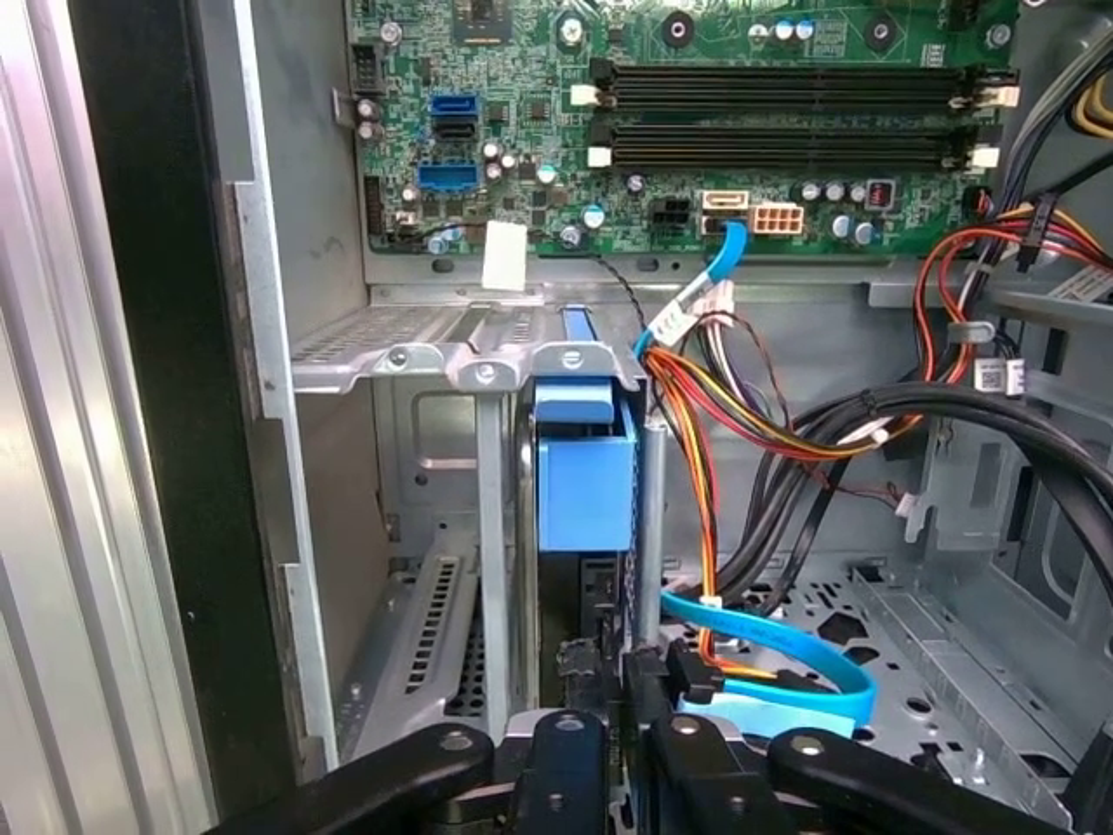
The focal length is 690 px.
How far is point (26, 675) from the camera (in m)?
0.353
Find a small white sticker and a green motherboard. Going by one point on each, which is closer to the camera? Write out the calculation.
Small white sticker: at (505, 247), depth ≈ 22.8 cm
Green motherboard: at (616, 126), depth ≈ 25.8 cm
Compare the depths: 22.8 < 25.8
Answer: small white sticker
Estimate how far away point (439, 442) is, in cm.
31.6
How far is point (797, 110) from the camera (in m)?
0.259
